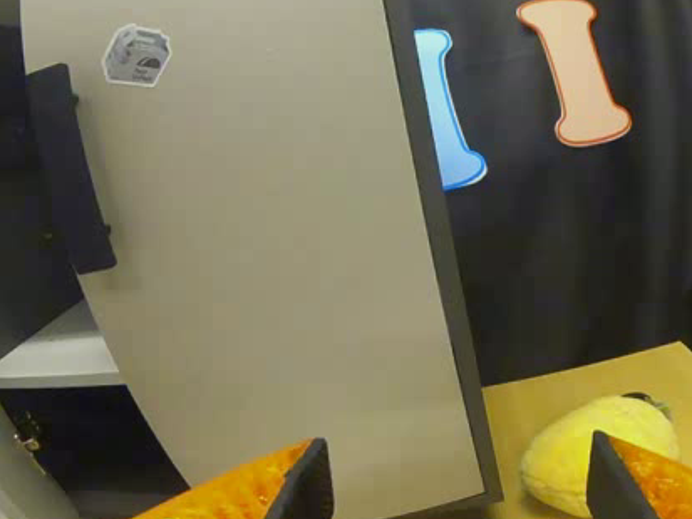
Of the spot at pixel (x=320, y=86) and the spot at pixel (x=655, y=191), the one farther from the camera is the spot at pixel (x=655, y=191).
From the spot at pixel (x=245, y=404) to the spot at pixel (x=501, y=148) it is 25 inches.
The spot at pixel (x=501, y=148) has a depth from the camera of 32 inches.
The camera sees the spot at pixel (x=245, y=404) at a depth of 15 inches.
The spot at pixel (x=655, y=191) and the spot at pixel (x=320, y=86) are 32 inches apart.
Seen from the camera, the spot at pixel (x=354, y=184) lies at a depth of 14 inches.
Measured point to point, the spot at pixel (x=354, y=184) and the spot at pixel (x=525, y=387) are 29 inches apart.
